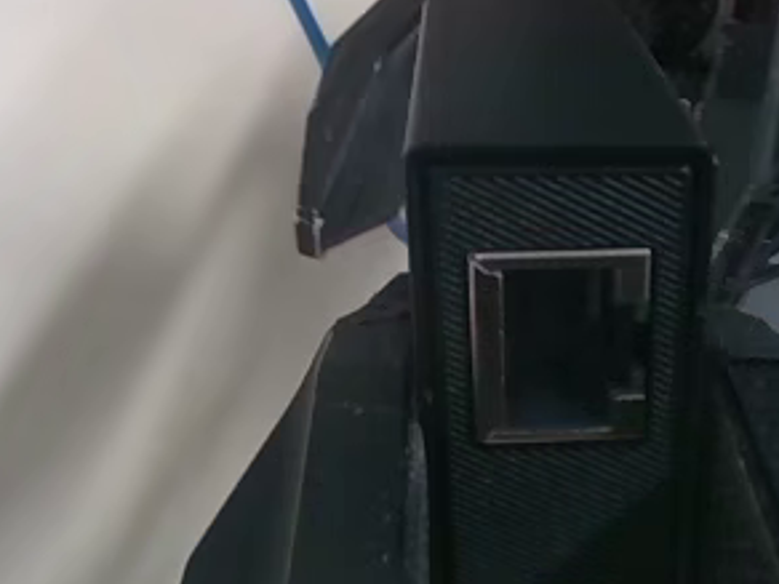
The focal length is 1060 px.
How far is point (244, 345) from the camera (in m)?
0.28
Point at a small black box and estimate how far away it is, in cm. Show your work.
Location: (553, 390)
Edges: (420, 394), (694, 394)
Size in pixels = 694 − 420 = 274 px
True size ≈ 2.0 cm
Depth = focal length × true size / size in pixels = 1060 × 2.0 / 274 = 7.7 cm
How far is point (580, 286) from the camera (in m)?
0.07
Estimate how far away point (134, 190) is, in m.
0.29
